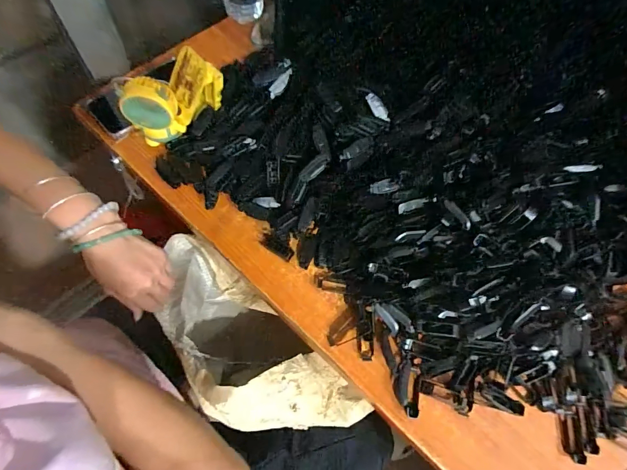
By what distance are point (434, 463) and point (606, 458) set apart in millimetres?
209

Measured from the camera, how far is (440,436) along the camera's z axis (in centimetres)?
42.2

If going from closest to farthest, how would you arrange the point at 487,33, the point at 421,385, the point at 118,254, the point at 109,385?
the point at 109,385
the point at 118,254
the point at 421,385
the point at 487,33

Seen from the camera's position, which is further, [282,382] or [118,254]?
[282,382]

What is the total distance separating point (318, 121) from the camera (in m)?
0.489

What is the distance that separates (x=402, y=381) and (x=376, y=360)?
3.8 cm

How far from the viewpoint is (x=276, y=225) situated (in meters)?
0.496

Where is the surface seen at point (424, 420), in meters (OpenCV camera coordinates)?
(0.131, 0.219, 0.425)

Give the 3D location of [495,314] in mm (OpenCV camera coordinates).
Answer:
(217, 95, 431)

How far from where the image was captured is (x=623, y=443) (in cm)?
43.5

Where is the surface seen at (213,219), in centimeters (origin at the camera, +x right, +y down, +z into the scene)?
(-14.3, -2.2, 51.3)

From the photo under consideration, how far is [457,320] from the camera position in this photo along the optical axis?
16.74 inches

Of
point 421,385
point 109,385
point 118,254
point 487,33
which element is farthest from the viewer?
point 487,33

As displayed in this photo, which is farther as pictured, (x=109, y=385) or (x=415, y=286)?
(x=415, y=286)

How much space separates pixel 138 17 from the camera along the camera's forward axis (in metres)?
0.695

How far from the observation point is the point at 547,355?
443 millimetres

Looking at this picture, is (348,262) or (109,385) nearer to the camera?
(109,385)

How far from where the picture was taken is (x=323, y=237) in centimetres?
48.6

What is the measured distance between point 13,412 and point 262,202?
0.348 meters

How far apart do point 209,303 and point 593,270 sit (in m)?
0.541

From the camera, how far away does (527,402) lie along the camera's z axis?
17.55 inches

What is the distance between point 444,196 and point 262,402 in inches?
13.64

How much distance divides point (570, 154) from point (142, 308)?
582mm
